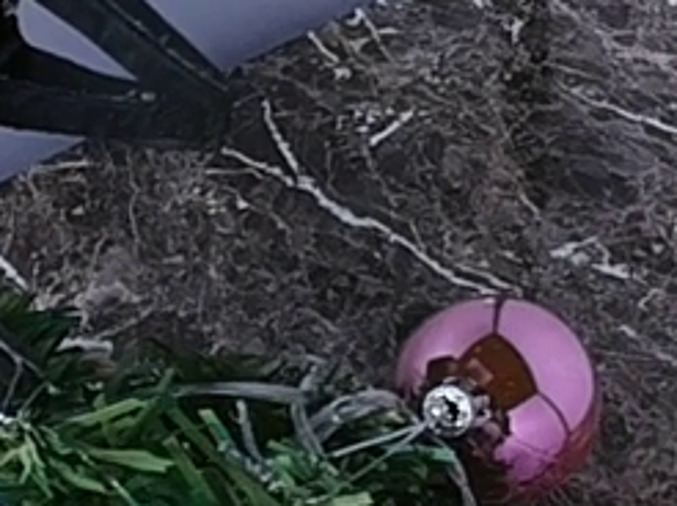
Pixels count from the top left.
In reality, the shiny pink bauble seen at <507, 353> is 4.4 centimeters wide.
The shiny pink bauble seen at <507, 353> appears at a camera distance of 19.3 centimeters.
